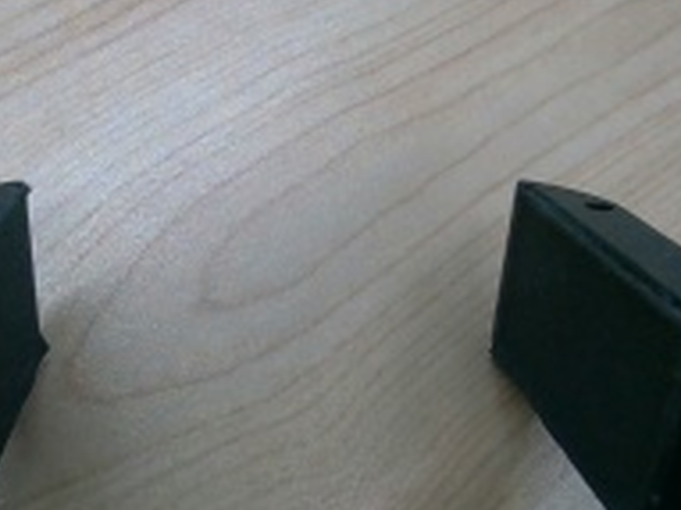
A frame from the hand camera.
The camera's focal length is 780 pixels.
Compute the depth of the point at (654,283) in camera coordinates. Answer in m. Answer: 0.077 m
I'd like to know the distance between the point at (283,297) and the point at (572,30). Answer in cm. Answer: 7.1 cm
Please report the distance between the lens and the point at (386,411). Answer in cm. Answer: 10.4 cm
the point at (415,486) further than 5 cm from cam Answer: Yes
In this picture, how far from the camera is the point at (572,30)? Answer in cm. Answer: 13.8 cm
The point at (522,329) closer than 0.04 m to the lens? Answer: No
